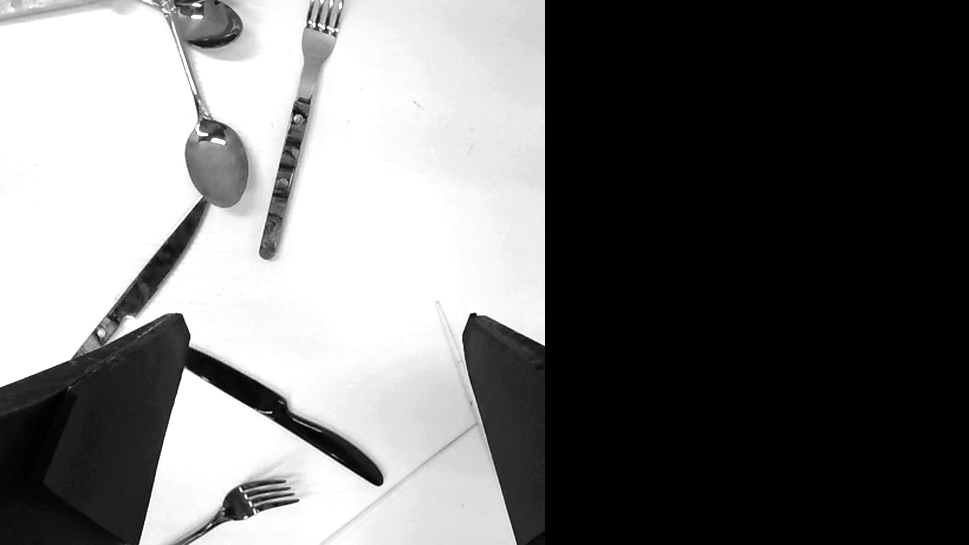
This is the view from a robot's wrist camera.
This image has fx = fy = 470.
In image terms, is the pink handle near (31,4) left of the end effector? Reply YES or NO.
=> YES
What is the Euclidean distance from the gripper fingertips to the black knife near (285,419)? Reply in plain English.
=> Around 9.2 inches to the black knife near (285,419).
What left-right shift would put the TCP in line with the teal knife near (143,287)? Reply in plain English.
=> 5.2 inches left or so.
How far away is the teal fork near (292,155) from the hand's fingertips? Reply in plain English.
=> I'd put it at 8.2 inches.
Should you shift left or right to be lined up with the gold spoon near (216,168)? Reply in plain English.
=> Left for the gold spoon near (216,168).
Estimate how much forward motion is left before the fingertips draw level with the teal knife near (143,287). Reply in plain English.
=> It's 4.9 inches.
